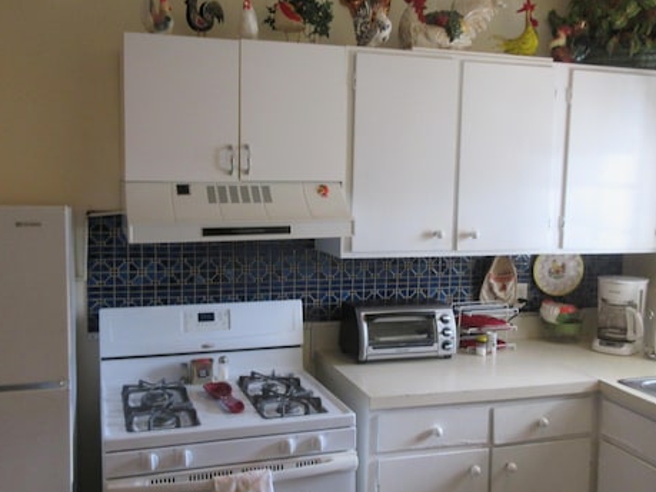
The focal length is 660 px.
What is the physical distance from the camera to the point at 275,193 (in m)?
2.39

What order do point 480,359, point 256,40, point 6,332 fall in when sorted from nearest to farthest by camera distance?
point 6,332 → point 256,40 → point 480,359

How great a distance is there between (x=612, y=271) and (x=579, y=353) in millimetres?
593

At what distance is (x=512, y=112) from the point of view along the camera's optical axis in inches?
105

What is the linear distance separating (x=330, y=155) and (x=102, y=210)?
93cm

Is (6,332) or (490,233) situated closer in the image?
(6,332)

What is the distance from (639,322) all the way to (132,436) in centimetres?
218

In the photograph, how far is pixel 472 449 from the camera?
2.42m

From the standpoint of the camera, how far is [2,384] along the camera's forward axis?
199 centimetres

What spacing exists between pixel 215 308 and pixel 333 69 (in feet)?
3.45

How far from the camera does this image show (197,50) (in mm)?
2294

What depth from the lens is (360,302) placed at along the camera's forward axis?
111 inches

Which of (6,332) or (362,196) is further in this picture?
(362,196)

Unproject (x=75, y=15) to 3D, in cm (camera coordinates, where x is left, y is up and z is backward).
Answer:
(97, 88, -248)

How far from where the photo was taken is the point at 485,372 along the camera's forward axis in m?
2.62

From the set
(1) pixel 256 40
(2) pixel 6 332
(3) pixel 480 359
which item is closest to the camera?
(2) pixel 6 332

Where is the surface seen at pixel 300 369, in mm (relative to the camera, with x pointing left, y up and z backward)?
(115, -520, -2763)

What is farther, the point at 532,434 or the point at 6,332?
the point at 532,434

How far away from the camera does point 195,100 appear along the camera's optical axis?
230 cm

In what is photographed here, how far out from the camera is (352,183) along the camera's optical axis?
2.51 metres

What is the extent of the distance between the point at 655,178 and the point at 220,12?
6.54 ft

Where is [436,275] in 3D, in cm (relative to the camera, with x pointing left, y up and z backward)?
(-49, -13, -301)

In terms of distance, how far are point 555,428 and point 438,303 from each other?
670 mm
